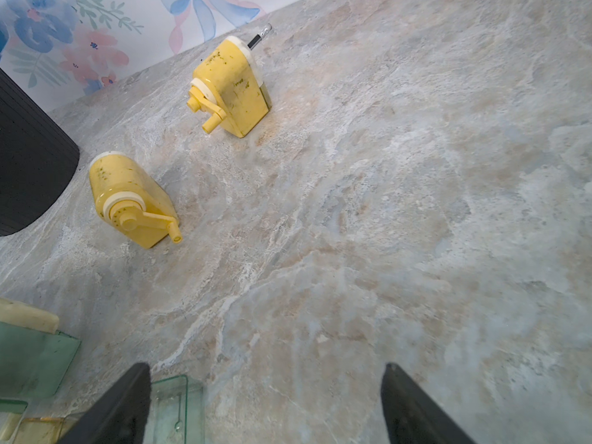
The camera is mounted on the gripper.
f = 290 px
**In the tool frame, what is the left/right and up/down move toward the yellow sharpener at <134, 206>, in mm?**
Left: 124 mm, then down: 24 mm.

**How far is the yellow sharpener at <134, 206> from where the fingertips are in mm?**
Approximately 214 mm.

